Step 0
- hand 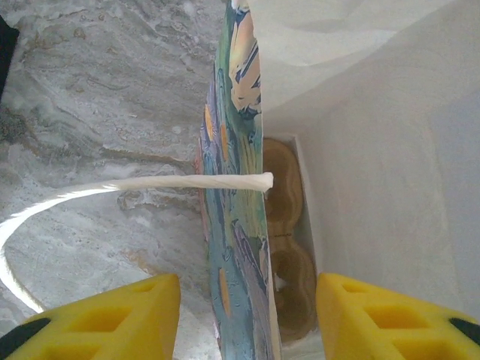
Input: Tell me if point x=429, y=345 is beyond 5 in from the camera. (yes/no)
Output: No.
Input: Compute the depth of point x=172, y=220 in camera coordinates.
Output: Somewhere near 13.4 in.
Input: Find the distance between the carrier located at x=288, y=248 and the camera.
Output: Depth: 12.7 in.
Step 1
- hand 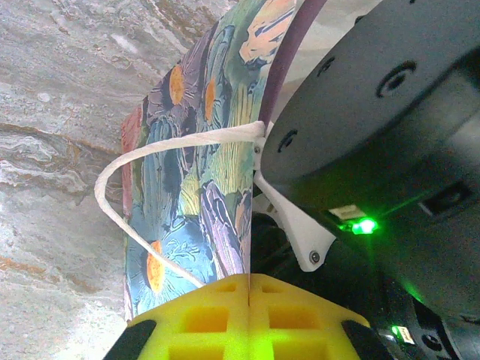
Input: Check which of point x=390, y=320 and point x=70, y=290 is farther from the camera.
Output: Point x=70, y=290, I'd say.
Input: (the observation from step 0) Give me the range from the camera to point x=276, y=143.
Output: Roughly 12.9 in from the viewpoint.
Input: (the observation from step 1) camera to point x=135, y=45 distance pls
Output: Somewhere near 14.3 in.
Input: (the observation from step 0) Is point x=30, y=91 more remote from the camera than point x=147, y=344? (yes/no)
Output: Yes.
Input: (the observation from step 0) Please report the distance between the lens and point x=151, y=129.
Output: Somewhere near 14.0 in.
